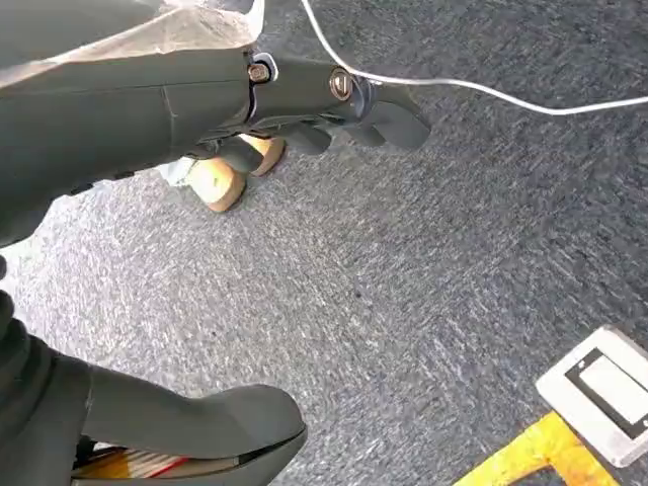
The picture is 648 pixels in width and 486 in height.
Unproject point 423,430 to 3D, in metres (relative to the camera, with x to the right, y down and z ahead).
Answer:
(0.133, 0.253, 0.586)

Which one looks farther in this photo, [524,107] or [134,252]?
[134,252]

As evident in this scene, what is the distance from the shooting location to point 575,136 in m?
0.644

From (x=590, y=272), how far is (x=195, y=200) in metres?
0.798

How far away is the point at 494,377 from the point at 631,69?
487mm

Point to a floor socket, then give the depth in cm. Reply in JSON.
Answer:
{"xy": [618, 395], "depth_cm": 50.3}

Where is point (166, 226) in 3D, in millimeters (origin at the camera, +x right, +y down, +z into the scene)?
(-382, -40, 1035)

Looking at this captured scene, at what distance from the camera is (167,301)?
930mm

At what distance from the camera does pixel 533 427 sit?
1.722ft

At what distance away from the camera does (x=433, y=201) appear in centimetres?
71.3

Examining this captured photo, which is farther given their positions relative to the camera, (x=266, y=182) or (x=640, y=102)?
(x=266, y=182)

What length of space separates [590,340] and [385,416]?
0.282 meters

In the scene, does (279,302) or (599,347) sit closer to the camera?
(599,347)

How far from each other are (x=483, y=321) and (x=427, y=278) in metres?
0.103

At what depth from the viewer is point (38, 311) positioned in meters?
1.166

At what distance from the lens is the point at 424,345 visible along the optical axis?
63.1 centimetres

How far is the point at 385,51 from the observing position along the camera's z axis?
0.905 metres

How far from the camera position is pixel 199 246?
3.102 feet
